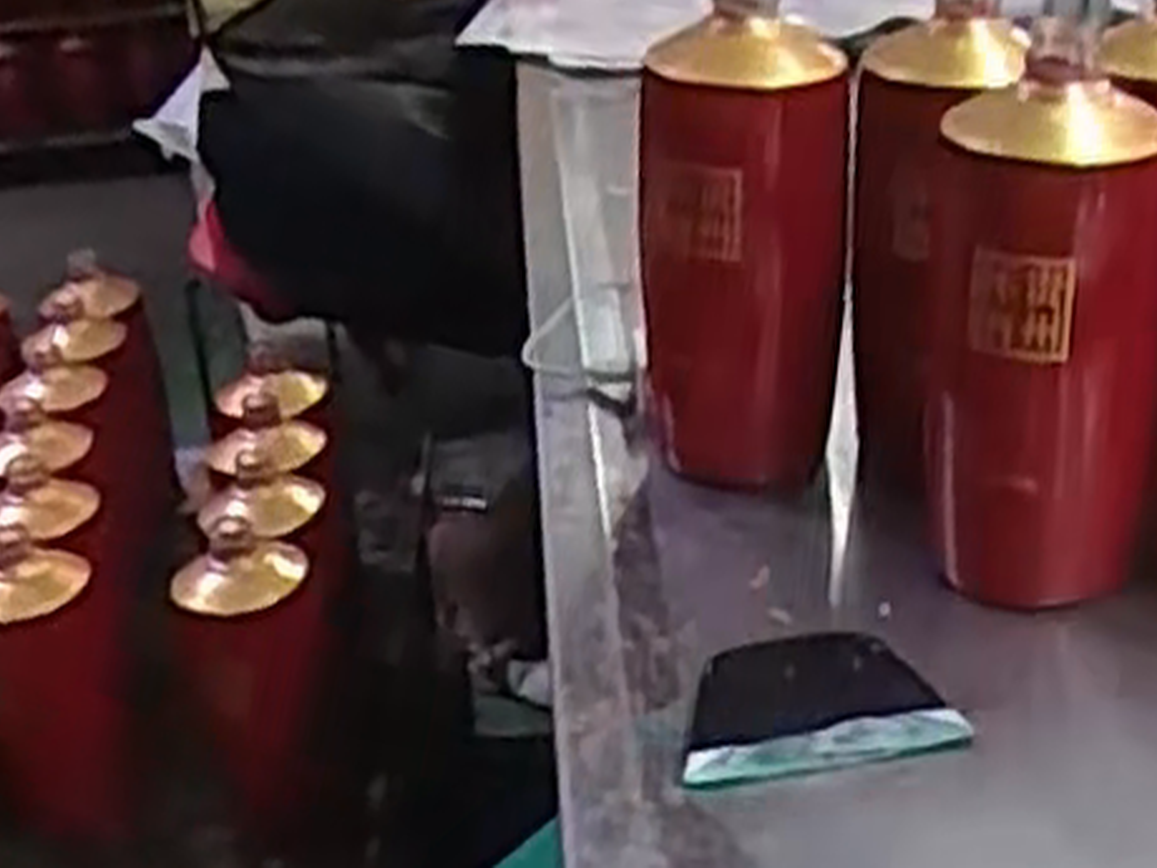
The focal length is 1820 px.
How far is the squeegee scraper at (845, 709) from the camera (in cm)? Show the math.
Endpoints: (681, 774), (972, 724)
True size: about 9.7 cm
Size in pixels = sqrt((972 - 681)^2 + (774 - 724)^2) = 295 px
Depth = focal length * true size / size in pixels = 1820 * 9.7 / 295 = 59.8 cm
